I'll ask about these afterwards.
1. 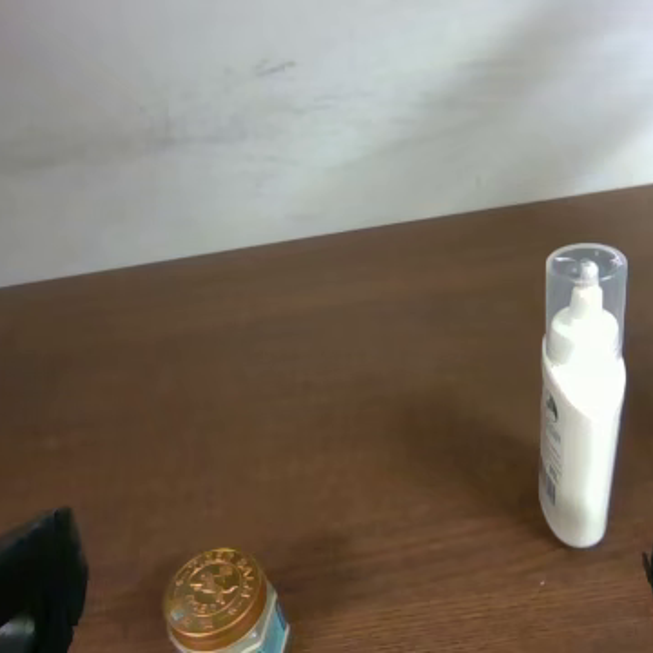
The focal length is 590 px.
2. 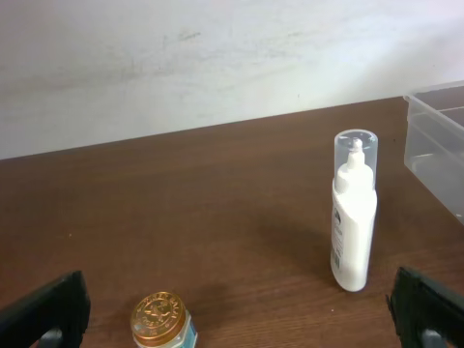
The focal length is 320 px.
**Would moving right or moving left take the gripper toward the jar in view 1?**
left

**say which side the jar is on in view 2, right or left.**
left

